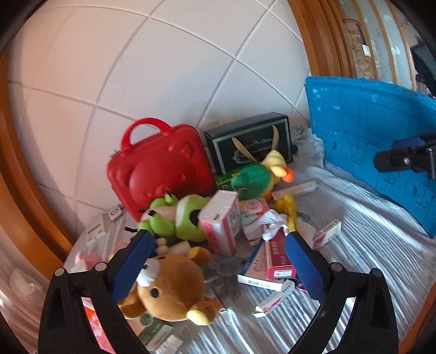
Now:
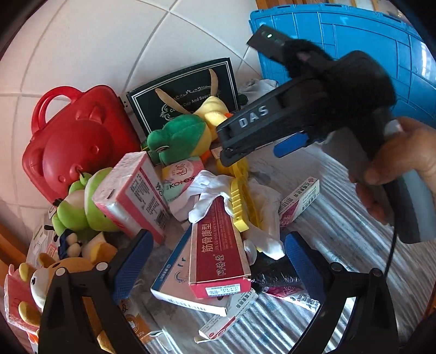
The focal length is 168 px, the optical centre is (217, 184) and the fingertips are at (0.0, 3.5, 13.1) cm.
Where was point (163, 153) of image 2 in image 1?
[240, 192]
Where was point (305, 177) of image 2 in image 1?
[332, 219]
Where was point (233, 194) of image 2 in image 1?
[290, 226]
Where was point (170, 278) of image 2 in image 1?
[250, 269]
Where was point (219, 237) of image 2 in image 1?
[282, 248]
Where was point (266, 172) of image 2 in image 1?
[307, 213]
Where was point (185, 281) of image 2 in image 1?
[260, 270]
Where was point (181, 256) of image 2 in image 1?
[255, 259]
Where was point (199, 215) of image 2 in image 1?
[270, 236]
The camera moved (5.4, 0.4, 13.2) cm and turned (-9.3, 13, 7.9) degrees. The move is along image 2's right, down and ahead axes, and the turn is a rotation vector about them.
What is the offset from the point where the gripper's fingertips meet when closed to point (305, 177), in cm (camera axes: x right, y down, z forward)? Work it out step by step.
Same point in image 1: (332, 219)
Lens distortion: too large to triangulate
Depth by eye: about 25.1 cm
Right of the camera: about 14.8 cm
Down from the camera: about -1.1 cm
From the fingertips = (right, down, depth) - fingertips = (14.8, -1.1, 25.1) - (0.0, 3.5, 13.1) = (14.8, -4.6, 12.0) cm
Between the fingers? no
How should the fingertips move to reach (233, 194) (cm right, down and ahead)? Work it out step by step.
Same point in image 1: (290, 226)
Lens distortion: too large to triangulate
Depth by eye: about 16.9 cm
Right of the camera = (x - centre x) * depth / focal length = (233 - 217) * 16.9 / 168 = 1.6 cm
Down from the camera = (y - centre y) * depth / focal length = (194 - 184) * 16.9 / 168 = 1.0 cm
From the fingertips = (right, down, depth) - fingertips = (1.6, 1.0, 16.9) - (0.0, 3.5, 13.1) = (1.6, -2.5, 3.8) cm
Between the fingers? no
